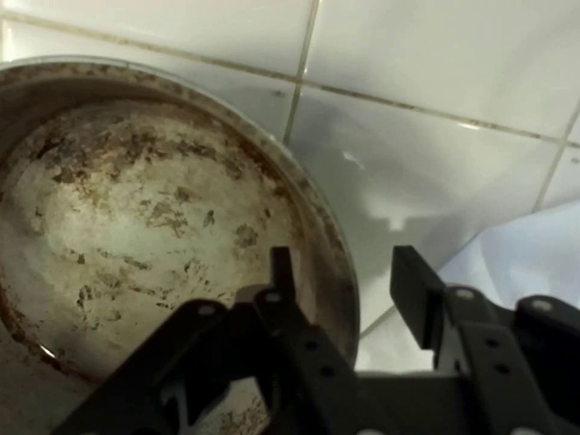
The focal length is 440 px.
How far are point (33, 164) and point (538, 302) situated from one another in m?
0.179

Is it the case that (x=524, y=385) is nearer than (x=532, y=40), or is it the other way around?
(x=524, y=385)

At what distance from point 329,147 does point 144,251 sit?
0.293ft

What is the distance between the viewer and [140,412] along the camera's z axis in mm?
83

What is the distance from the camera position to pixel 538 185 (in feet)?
0.634

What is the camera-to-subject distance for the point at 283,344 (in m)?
0.097

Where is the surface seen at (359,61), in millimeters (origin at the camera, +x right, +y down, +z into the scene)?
(26, -60, 172)

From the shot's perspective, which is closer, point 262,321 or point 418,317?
point 262,321

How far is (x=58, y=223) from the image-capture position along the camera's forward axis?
181mm

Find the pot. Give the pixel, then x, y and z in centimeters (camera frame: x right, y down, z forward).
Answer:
[133,217], at (-6.5, 0.0, 18.1)

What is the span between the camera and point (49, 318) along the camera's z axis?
0.628 feet

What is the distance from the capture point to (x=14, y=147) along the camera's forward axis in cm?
16.1

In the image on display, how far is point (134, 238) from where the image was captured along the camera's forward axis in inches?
7.25

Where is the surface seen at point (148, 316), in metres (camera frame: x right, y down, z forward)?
(-0.064, 0.045, 0.196)

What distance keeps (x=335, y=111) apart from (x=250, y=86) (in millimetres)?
35

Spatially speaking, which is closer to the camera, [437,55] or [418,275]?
[418,275]

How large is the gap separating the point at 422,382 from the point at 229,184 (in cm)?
10.9

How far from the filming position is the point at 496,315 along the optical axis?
0.125m
